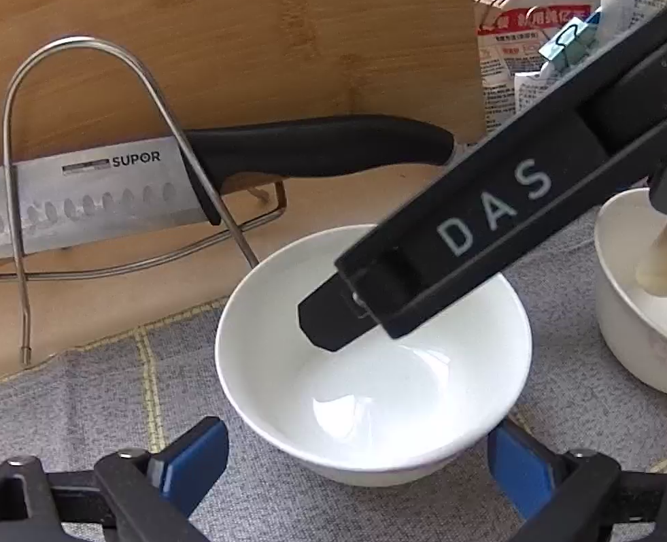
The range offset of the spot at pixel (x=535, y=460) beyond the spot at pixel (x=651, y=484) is twenty-three millimetres.
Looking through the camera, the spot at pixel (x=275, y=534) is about one hundred seventy millimetres away.
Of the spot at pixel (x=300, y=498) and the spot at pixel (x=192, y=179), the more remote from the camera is the spot at pixel (x=192, y=179).
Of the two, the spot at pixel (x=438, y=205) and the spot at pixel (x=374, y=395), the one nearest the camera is the spot at pixel (x=438, y=205).
